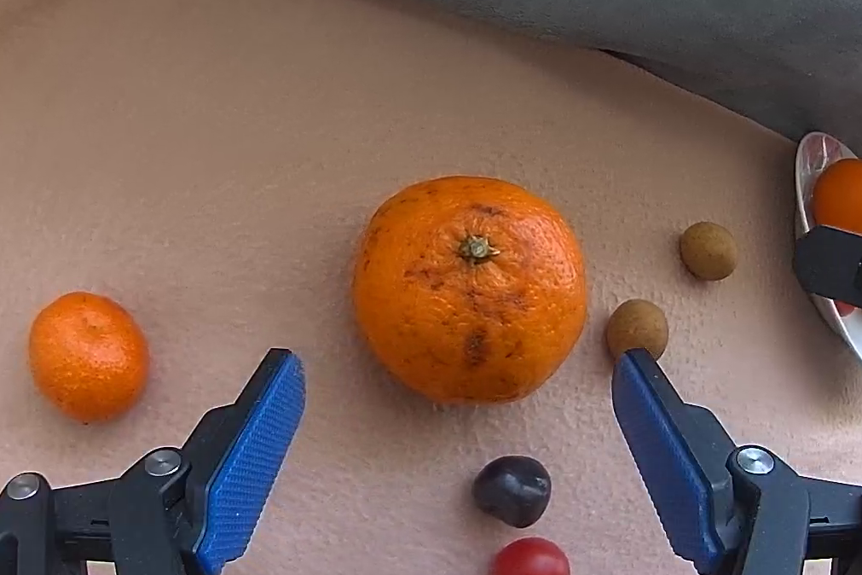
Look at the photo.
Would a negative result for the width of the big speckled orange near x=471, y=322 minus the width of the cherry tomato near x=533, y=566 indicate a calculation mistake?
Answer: yes
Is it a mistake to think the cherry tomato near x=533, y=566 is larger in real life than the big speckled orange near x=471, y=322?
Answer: yes
